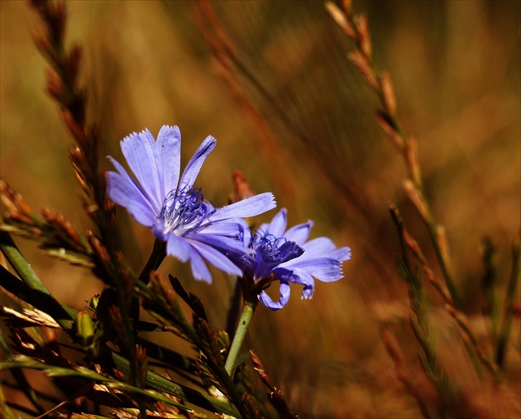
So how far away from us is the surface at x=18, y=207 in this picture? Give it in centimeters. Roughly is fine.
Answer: Roughly 13 cm from the viewpoint.
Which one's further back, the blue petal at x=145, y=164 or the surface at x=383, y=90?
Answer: The surface at x=383, y=90 sits farther back.
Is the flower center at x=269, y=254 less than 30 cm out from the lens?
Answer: Yes
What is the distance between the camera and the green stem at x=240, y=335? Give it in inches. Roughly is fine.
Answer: It's about 6 in away.
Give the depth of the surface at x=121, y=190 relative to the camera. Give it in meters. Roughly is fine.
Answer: Close to 0.14 m.
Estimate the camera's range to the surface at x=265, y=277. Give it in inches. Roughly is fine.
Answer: It's roughly 6 in from the lens.
